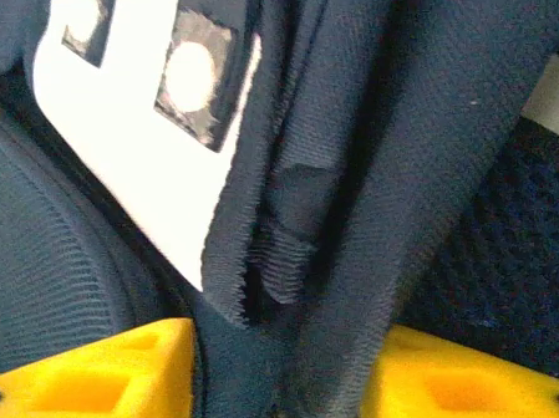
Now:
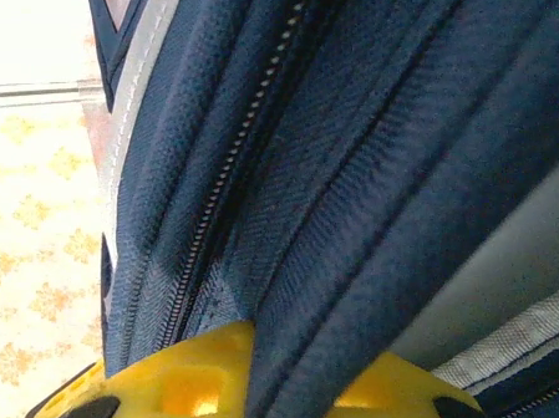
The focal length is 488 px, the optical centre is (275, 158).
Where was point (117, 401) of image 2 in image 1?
on the gripper
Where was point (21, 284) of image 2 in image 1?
out of view
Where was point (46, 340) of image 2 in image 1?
out of view
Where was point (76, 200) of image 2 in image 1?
out of view
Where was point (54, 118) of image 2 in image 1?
out of view
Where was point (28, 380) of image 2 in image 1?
out of view
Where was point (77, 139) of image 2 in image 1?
out of view
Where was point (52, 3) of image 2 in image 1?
out of view
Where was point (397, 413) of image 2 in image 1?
on the gripper
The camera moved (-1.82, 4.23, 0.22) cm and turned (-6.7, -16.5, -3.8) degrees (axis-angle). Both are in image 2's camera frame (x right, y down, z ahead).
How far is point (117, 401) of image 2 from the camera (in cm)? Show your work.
Match in image 1: it moves with the camera, so can't triangulate
Depth ≈ 6.2 cm
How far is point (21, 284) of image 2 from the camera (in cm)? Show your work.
Match in image 1: out of view, so can't triangulate
Depth ≈ 72.4 cm
